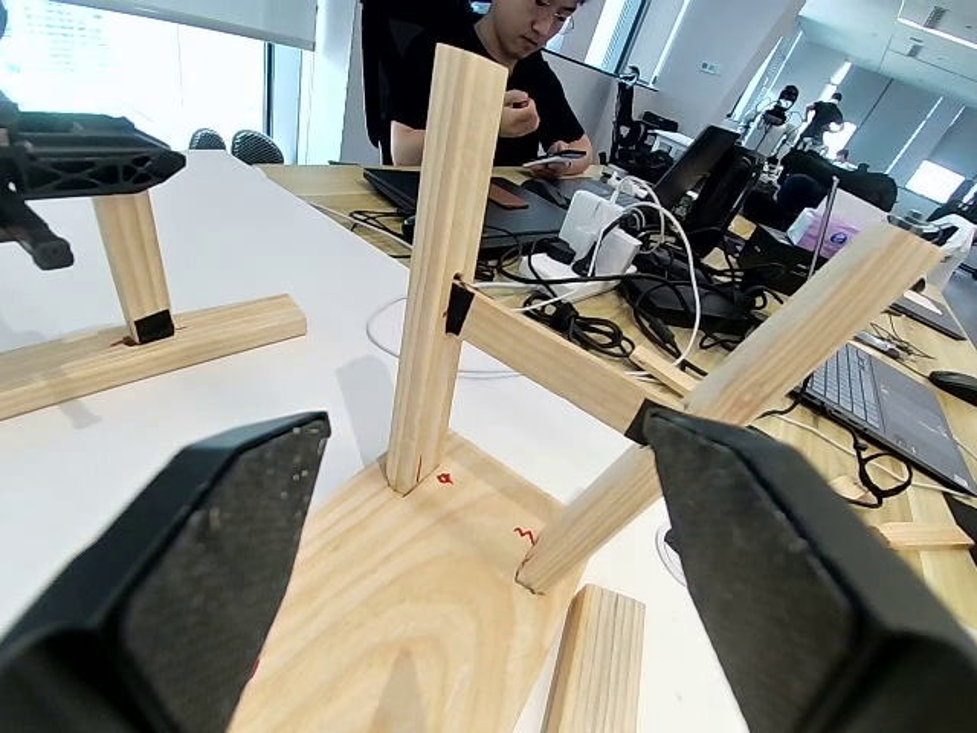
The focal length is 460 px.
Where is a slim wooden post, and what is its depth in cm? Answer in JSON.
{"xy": [469, 83], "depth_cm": 17.9}
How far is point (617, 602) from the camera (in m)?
0.254
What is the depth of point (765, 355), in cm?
17.0
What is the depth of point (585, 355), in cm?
21.2
